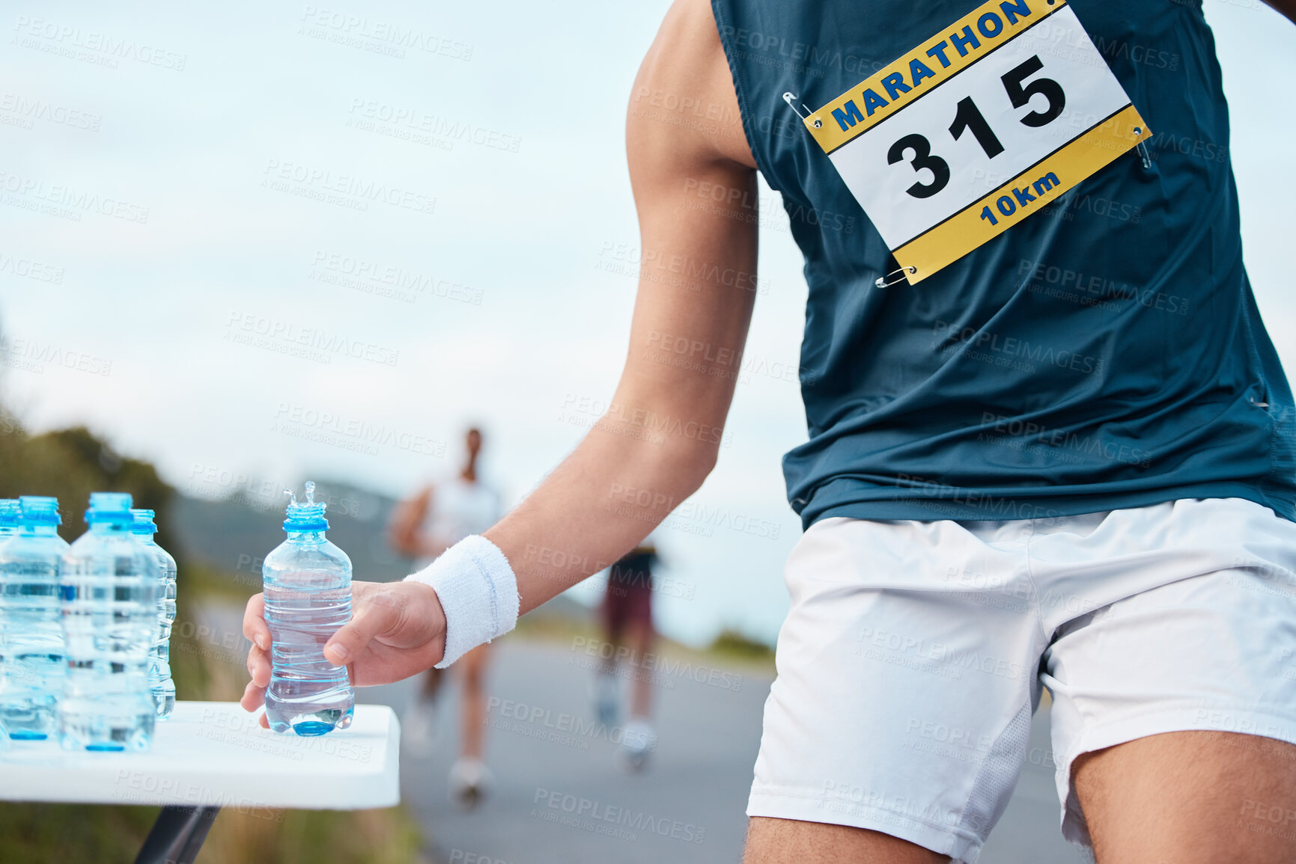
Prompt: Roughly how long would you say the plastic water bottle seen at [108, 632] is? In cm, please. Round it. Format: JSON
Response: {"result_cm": 17}

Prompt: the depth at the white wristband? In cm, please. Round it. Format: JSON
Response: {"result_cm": 105}

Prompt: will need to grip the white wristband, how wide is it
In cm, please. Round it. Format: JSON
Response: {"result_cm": 8}

